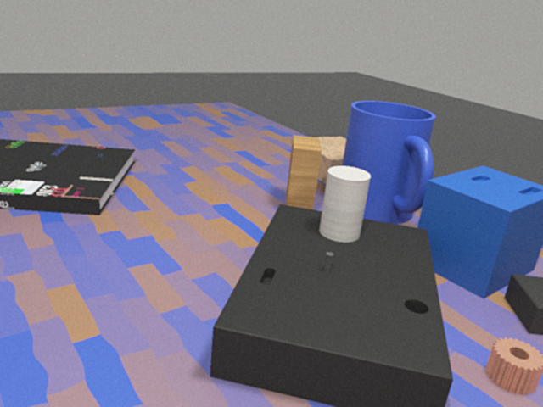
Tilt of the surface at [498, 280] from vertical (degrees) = 0
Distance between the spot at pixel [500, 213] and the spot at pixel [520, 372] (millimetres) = 102
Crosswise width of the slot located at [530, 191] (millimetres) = 7
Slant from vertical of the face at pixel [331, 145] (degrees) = 90
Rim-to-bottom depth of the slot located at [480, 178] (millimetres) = 3
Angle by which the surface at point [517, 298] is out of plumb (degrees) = 0
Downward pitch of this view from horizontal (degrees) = 23
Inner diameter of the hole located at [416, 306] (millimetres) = 12
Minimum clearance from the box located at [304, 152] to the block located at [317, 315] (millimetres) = 49
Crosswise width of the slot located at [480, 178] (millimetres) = 8
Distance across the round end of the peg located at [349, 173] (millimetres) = 27
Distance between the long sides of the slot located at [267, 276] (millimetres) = 6
